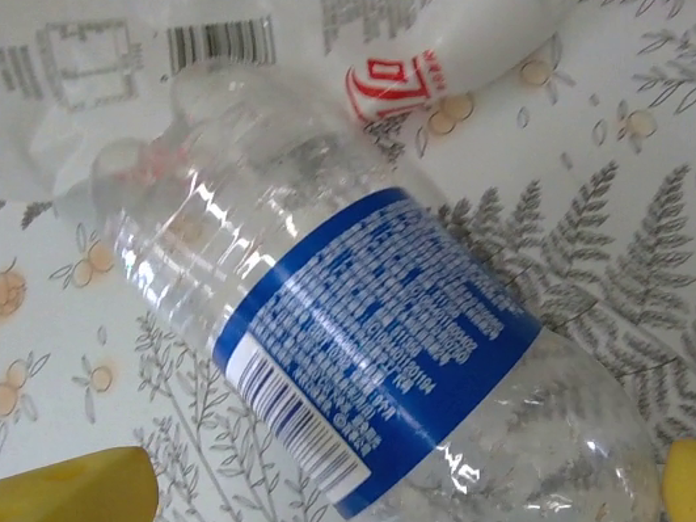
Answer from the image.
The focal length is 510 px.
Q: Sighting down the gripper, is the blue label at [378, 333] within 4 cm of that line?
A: Yes.
